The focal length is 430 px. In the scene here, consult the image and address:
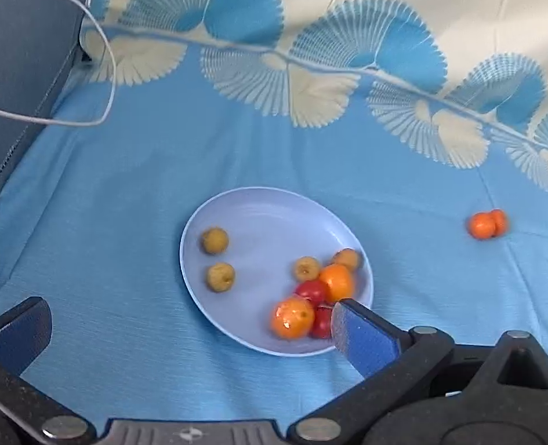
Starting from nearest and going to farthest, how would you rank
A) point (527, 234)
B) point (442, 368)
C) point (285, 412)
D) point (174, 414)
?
point (442, 368) < point (174, 414) < point (285, 412) < point (527, 234)

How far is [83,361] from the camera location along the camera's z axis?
1.010 feet

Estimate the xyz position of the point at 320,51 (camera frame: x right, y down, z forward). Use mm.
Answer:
(83, -275, 661)

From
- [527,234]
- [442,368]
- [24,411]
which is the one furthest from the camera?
[527,234]

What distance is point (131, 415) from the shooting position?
0.294m

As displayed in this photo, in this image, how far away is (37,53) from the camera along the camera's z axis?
0.400m

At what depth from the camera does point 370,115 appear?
25.95 inches

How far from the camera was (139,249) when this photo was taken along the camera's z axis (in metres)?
0.391

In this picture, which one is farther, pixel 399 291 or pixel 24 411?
pixel 399 291

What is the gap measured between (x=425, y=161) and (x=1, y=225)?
22.60 inches

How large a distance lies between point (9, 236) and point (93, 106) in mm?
221

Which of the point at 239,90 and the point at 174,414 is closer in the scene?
the point at 174,414

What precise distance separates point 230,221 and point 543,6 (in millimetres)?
729

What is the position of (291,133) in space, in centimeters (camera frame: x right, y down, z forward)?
(2.5, -11.8, 56.9)

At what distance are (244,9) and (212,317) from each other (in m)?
0.483

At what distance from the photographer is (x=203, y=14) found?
61.3cm

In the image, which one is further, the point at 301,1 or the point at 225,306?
the point at 301,1

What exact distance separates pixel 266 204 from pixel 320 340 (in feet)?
0.521

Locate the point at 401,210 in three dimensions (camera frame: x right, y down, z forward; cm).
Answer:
(16.6, -1.4, 54.2)

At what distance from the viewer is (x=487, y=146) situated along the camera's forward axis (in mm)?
716

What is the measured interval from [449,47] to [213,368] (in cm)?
63.6

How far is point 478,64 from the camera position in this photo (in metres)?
0.657

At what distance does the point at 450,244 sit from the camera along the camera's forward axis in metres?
0.529
